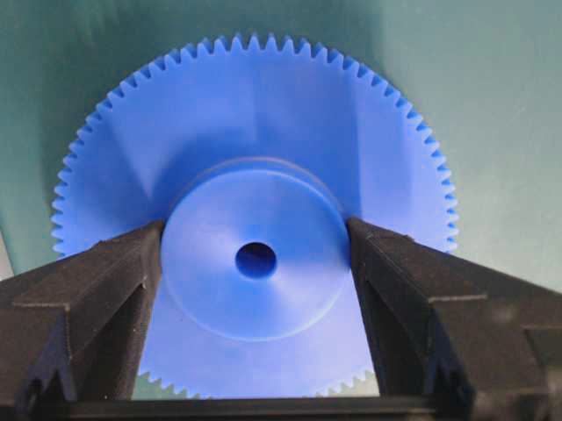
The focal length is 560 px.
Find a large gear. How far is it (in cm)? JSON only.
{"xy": [254, 115], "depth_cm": 15.9}
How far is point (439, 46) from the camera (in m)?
0.17
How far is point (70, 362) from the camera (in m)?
0.10
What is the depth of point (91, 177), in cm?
16.4
